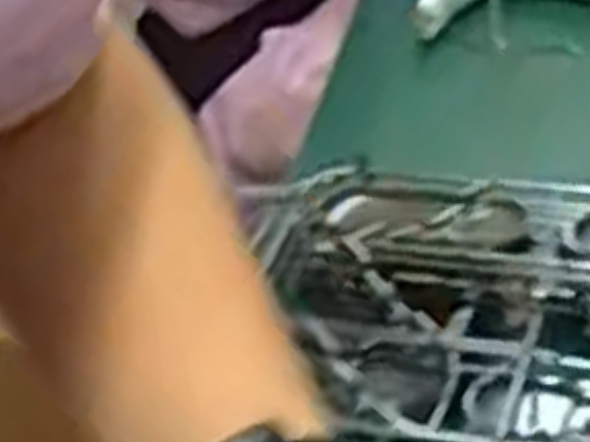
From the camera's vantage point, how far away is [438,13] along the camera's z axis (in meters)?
1.278

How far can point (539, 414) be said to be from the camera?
87.6 cm

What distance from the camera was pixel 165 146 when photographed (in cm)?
45.9

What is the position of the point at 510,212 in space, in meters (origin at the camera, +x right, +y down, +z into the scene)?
(0.137, -0.005, 0.981)

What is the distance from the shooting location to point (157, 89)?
1.564 ft

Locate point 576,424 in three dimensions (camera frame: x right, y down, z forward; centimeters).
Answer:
(15.8, 11.5, 86.5)

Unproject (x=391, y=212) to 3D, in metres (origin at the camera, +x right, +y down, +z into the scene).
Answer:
(0.061, -0.005, 0.989)

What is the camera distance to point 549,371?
0.874m

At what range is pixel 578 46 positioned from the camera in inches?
52.21

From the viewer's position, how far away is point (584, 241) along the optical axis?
3.062 ft

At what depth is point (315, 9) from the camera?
150.3cm

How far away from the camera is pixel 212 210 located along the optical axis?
0.455m
